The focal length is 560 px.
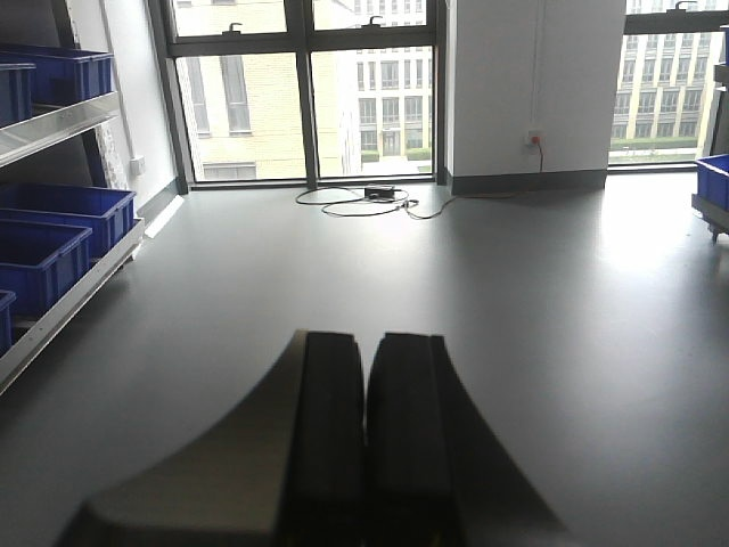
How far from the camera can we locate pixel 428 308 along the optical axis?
6.673 ft

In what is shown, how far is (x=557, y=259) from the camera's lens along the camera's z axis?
7.808 feet

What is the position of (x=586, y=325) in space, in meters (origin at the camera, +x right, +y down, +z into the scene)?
(0.774, 0.257, 1.880)

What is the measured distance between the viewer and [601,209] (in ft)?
9.63

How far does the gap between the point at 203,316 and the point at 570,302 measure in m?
1.33

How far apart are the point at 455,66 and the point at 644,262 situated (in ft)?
4.82

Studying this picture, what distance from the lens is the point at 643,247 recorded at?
8.037 feet

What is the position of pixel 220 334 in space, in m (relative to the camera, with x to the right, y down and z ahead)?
(-0.458, 0.298, 1.936)

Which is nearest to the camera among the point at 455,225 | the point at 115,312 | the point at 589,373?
the point at 589,373

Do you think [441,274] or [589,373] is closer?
[589,373]

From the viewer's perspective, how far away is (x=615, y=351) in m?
1.73

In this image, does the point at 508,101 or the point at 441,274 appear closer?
the point at 441,274

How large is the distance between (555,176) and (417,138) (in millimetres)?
846

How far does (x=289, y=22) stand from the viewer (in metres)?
3.30

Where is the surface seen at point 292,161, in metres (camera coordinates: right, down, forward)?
(-0.390, -0.557, 3.587)

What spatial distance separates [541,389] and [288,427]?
162.1cm

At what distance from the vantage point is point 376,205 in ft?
10.40

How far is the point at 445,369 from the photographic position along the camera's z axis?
0.11 m

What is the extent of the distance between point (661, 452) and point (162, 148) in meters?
2.94

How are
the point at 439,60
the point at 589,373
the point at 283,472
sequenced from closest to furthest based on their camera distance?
1. the point at 283,472
2. the point at 589,373
3. the point at 439,60

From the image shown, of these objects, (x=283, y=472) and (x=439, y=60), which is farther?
(x=439, y=60)

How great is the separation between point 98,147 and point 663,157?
10.521 feet

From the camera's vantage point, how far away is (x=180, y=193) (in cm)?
356.9
